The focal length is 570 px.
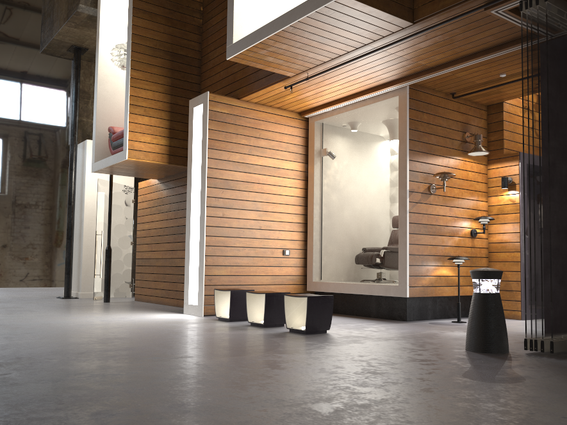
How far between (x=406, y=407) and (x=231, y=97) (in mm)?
6134

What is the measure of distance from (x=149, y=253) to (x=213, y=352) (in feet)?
20.4

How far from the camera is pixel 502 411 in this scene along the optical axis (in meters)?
2.67

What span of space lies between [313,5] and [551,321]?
347 centimetres

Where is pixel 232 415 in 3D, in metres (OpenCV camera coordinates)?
(-0.23, 0.93, 2.57)

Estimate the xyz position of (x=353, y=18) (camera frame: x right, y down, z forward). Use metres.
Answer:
(0.67, -1.85, 5.48)

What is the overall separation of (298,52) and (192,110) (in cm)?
240

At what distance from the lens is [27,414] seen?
257cm

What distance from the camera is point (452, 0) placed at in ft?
17.0

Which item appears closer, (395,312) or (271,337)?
(271,337)

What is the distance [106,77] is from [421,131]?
5514mm

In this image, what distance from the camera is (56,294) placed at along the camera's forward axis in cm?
1265

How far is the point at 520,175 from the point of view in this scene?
25.5ft

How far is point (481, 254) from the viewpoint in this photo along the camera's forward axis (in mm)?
7968

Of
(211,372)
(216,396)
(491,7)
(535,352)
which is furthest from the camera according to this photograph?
(491,7)

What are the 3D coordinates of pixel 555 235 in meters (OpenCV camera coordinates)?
(2.21, 0.19, 4.54)

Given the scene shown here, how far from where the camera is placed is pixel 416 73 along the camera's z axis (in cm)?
693

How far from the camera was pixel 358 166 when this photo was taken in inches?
364

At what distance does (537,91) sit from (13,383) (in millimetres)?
4444

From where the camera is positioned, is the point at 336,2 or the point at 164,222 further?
the point at 164,222

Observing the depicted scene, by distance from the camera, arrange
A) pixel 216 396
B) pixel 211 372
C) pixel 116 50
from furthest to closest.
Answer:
pixel 116 50 > pixel 211 372 > pixel 216 396

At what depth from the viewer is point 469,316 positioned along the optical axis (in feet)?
15.5

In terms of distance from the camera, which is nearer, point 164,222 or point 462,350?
point 462,350
